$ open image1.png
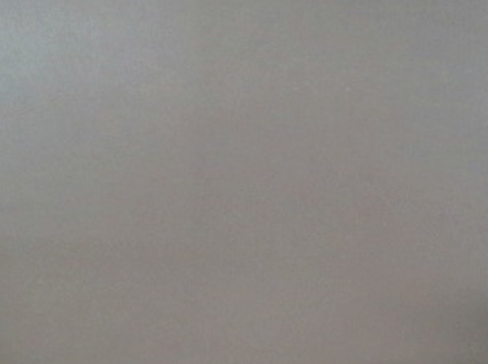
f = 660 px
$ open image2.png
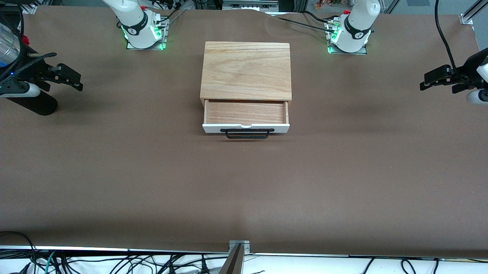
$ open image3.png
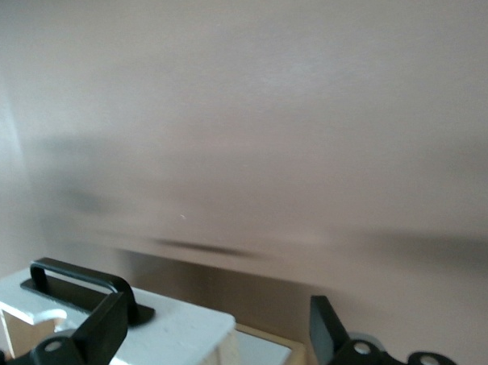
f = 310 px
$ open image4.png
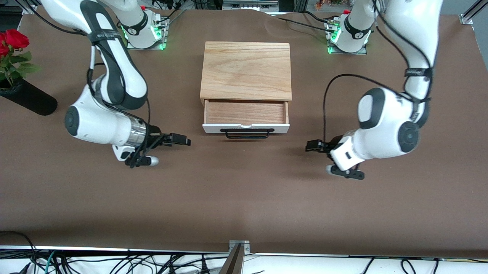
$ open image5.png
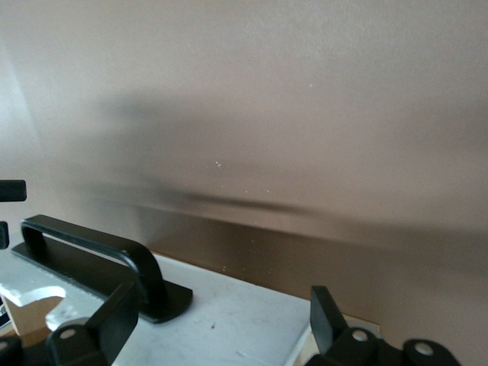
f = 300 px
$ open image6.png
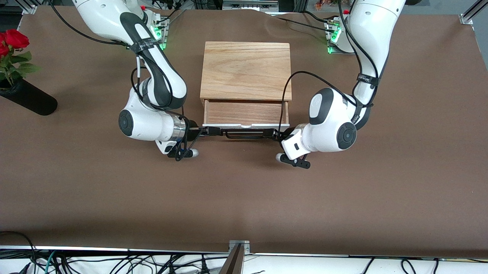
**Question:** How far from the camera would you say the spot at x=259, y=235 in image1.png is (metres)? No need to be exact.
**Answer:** 0.56 meters

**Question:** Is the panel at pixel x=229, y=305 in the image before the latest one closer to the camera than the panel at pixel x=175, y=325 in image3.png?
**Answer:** yep

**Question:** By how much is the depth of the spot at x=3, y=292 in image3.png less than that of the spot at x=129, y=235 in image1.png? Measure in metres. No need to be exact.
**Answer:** 0.22 meters

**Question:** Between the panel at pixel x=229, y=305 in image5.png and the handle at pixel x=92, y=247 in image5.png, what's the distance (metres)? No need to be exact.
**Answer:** 0.10 meters

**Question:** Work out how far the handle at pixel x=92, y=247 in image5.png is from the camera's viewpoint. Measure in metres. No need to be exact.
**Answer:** 0.19 meters

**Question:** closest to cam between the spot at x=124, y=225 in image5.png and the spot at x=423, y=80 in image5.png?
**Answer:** the spot at x=423, y=80 in image5.png

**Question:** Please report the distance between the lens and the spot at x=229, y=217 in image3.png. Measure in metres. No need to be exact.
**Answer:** 0.37 meters

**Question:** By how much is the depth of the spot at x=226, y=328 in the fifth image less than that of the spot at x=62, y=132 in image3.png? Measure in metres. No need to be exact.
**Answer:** 0.36 meters

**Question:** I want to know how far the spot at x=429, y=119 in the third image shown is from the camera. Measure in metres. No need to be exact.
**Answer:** 0.24 meters

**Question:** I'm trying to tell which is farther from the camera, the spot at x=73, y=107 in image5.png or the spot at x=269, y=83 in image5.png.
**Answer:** the spot at x=73, y=107 in image5.png

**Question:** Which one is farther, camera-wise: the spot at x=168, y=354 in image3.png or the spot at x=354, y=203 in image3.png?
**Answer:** the spot at x=354, y=203 in image3.png

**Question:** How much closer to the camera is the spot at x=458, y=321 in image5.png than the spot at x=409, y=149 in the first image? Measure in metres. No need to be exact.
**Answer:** 0.32 meters

